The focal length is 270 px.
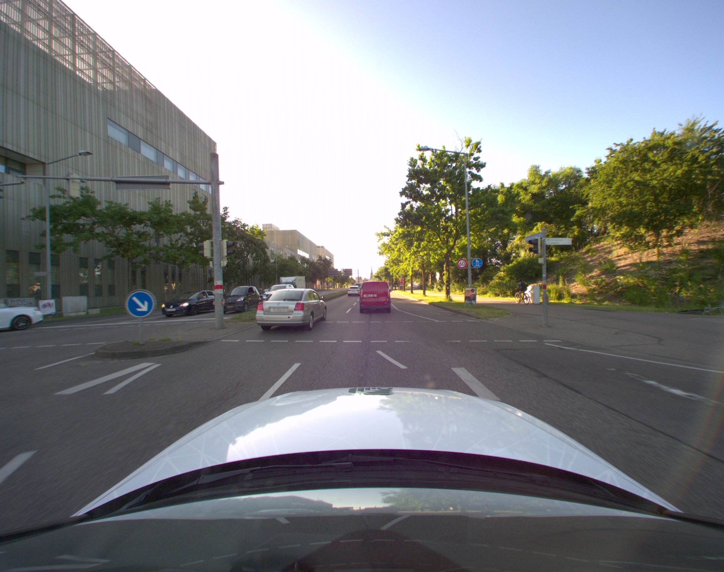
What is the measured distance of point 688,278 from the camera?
14.3 meters

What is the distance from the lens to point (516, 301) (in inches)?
761

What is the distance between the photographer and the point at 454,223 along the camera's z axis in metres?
19.9

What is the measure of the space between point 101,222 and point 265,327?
866 inches

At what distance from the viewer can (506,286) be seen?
76.8 feet

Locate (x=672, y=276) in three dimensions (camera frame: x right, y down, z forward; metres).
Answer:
(16.60, -0.44, 14.73)

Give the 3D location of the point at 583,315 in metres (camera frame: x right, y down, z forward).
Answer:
(9.30, 1.31, 11.61)

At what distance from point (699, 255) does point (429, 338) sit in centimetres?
1963

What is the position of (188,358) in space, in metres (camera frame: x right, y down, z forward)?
(-3.87, 1.57, 5.85)

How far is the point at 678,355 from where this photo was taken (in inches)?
237

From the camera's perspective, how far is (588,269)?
17923 millimetres

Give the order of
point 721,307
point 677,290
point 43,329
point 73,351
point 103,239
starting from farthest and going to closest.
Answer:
point 103,239
point 677,290
point 43,329
point 721,307
point 73,351

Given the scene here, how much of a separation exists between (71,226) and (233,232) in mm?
18509

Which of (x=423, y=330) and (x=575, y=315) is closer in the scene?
(x=423, y=330)

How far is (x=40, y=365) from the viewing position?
547 centimetres

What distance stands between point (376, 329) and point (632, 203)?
1859 centimetres

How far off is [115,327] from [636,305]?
24959 mm

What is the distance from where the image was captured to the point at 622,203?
1734 centimetres

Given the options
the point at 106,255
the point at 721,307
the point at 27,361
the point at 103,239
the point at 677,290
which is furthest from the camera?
the point at 106,255

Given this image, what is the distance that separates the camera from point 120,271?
1138 inches

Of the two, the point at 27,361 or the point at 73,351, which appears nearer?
the point at 27,361

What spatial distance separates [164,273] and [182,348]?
118ft
